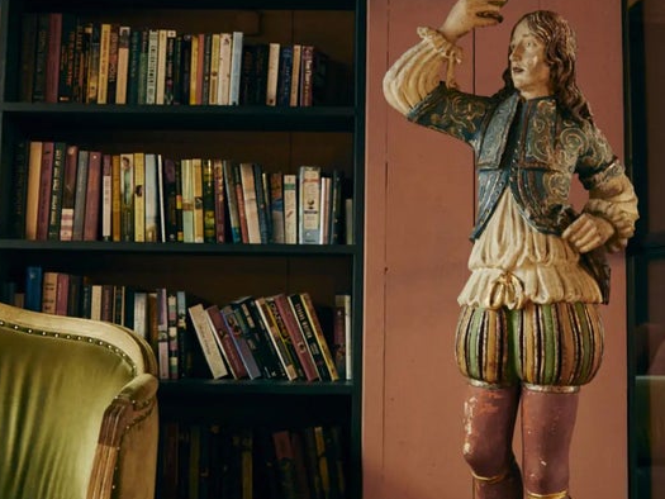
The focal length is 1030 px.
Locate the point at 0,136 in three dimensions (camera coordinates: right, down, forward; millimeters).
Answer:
(-844, -291, 2656)

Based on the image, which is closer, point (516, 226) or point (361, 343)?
point (516, 226)

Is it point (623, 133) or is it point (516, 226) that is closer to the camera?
point (516, 226)

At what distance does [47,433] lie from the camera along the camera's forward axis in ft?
7.78

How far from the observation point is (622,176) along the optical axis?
201 centimetres

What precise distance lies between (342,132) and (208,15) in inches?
21.2

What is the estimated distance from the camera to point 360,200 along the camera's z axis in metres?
2.66

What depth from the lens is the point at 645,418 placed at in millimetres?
2549

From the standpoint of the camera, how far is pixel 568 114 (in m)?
2.02

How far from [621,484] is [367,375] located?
0.69 metres

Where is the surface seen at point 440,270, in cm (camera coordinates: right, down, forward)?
(28, 5, 263)

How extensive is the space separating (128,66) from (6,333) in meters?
0.77

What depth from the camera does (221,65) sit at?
2.74 meters

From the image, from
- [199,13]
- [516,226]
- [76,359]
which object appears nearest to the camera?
[516,226]

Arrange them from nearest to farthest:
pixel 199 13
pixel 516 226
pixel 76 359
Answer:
pixel 516 226 < pixel 76 359 < pixel 199 13

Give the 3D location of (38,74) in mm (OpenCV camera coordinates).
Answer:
(-780, -468, 2753)

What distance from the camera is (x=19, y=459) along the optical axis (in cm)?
237

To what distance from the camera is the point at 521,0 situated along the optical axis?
2.64m

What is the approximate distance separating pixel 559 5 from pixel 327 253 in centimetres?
89

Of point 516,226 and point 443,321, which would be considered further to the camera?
point 443,321

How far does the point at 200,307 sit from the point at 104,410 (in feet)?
2.14

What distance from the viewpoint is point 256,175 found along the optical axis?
272 centimetres

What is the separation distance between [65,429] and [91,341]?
0.20 metres
